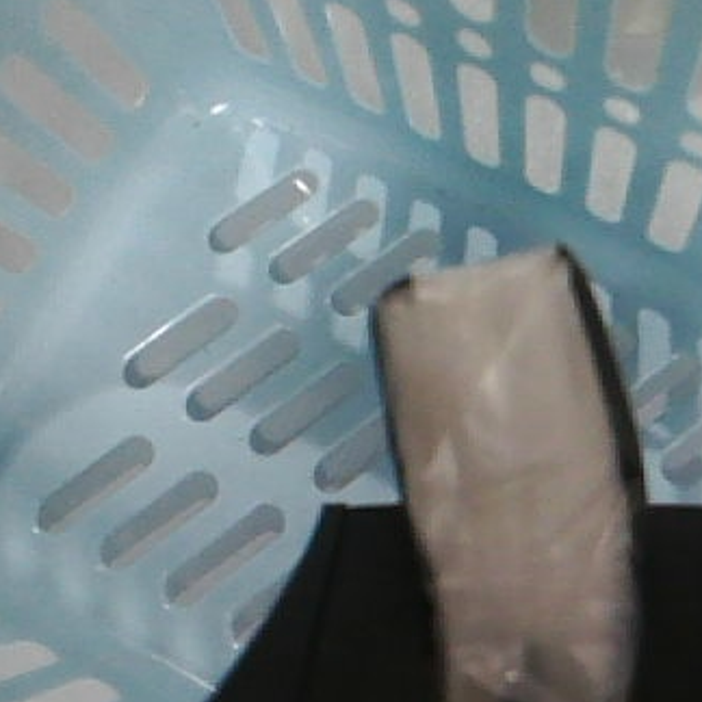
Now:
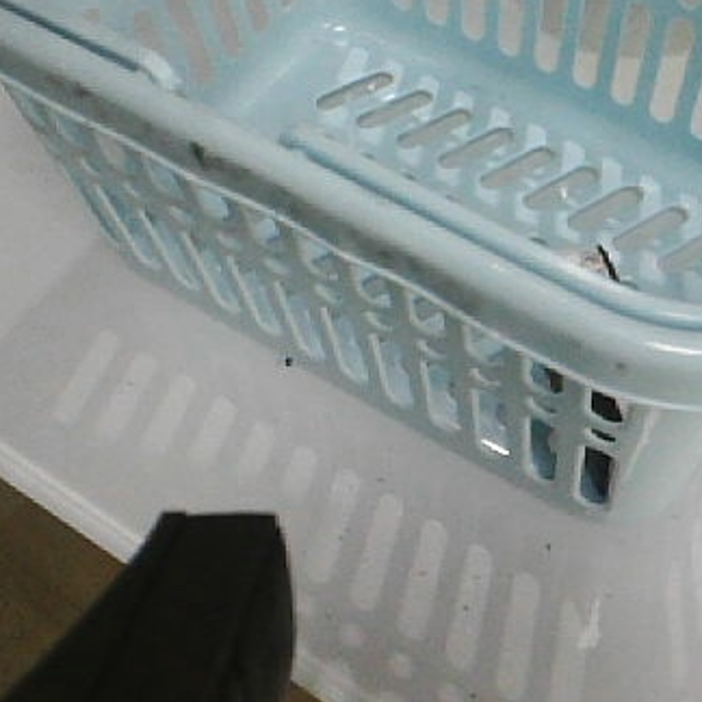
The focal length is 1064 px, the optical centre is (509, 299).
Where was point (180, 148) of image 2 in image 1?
out of view
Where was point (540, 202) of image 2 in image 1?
hidden
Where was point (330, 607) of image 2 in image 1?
out of view
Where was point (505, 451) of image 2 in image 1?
out of view
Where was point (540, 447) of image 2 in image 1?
out of view
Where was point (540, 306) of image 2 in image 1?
out of view
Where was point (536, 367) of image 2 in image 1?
out of view
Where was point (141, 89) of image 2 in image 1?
out of view
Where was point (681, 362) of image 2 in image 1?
out of view
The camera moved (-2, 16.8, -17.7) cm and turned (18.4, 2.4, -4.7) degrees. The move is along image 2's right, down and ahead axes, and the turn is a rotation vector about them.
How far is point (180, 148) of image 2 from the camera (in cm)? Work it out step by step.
Match in image 1: out of view, so can't triangulate
Depth ≈ 25.0 cm
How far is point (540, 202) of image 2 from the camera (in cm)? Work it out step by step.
Match in image 1: hidden, so can't triangulate
Depth ≈ 46.1 cm
